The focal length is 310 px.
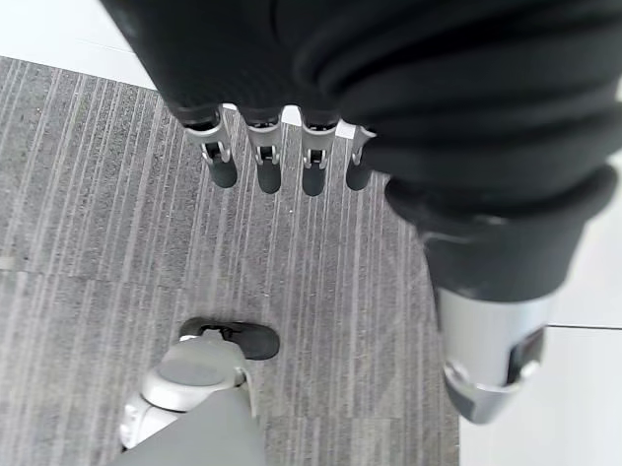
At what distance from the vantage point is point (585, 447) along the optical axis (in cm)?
39.7

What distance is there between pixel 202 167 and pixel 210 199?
6.8cm

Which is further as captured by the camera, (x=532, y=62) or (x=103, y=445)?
(x=103, y=445)

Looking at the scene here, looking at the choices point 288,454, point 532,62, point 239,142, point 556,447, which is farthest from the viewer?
point 239,142

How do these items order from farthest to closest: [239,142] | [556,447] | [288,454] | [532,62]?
1. [239,142]
2. [288,454]
3. [556,447]
4. [532,62]

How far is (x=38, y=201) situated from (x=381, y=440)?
77.6 centimetres

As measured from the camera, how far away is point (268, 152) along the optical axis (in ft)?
0.570

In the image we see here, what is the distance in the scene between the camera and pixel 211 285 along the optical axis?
0.583m

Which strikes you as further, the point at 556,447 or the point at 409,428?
the point at 409,428

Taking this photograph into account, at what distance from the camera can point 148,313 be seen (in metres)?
0.550

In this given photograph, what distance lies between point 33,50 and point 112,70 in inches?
5.39

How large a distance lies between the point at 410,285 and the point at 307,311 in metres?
0.243

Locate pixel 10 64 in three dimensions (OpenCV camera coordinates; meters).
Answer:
(-0.562, -0.315, 0.596)

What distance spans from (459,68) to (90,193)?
0.679 metres

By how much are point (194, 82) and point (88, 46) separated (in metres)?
0.663

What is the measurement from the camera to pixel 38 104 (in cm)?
59.1

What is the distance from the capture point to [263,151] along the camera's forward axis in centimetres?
17.2

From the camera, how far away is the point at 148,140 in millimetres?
621

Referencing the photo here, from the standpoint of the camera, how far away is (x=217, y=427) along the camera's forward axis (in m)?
0.228

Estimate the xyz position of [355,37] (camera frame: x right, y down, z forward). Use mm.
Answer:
(7, -32, 53)

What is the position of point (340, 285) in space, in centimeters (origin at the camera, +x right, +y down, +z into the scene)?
(6.3, 11.1, 63.8)

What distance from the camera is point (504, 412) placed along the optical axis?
1.728 feet
